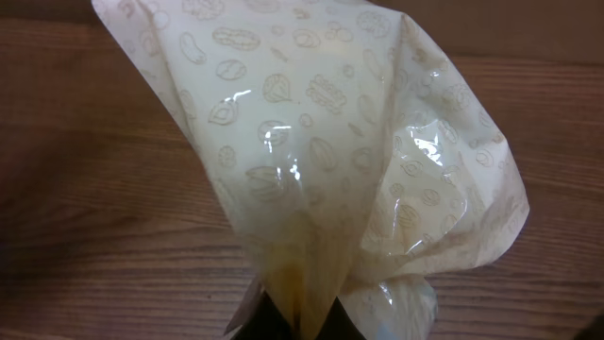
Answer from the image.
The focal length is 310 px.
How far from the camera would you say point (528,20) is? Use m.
Roughly 0.347 metres.
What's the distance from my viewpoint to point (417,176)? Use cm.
Close to 12.4 centimetres.
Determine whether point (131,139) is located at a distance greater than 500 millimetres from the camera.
nope
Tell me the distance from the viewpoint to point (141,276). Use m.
Its depth is about 0.295 metres.
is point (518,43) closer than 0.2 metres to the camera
nope
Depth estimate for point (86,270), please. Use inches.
11.8 inches from the camera.
